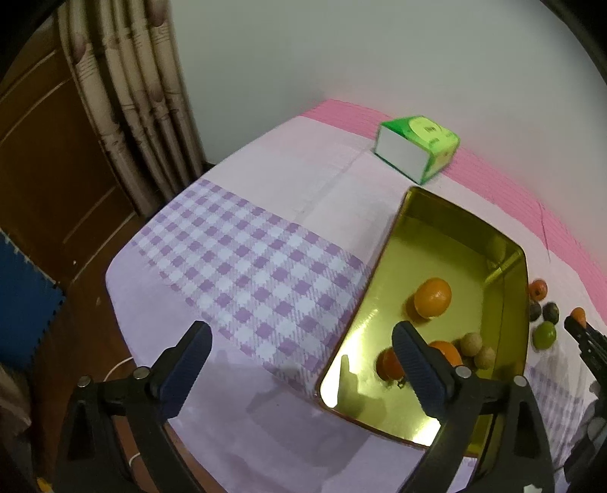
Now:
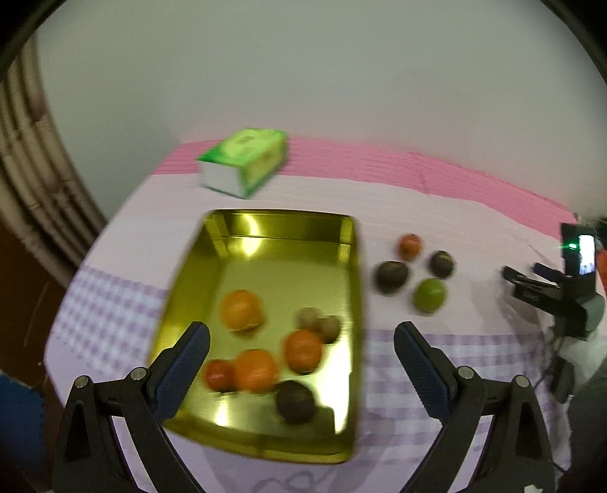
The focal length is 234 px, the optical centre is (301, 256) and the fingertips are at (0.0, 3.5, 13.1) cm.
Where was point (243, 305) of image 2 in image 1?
[442, 296]
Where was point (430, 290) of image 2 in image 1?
[548, 332]
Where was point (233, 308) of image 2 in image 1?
[434, 296]
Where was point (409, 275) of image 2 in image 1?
[539, 315]
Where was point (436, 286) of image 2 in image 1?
[552, 331]
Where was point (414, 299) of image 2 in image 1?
[536, 335]
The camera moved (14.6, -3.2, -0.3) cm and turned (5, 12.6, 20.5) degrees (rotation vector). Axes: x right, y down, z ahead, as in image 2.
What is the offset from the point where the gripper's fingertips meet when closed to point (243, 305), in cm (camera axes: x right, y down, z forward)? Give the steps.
In image 1: (442, 296)
Lens distortion: too large to triangulate
Depth by eye: about 20.2 cm
Right of the camera: about -5.2 cm
Down from the camera: about 4.3 cm
Offset = (right, down, depth) - fingertips = (-5.2, 4.3, 20.2) - (0.0, 3.5, 13.1) = (-5.2, 0.8, 7.1) cm
Between the fingers? no
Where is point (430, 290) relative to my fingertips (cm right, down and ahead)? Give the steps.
In image 1: (548, 332)
Lens distortion: too large to triangulate
Depth by eye: about 20.9 cm
Right of the camera: about 13.0 cm
Down from the camera: about 3.4 cm
Offset = (right, down, depth) - fingertips = (13.0, 3.4, 20.9) - (0.0, 3.5, 13.1) = (13.0, -0.1, 7.8) cm
Between the fingers? no
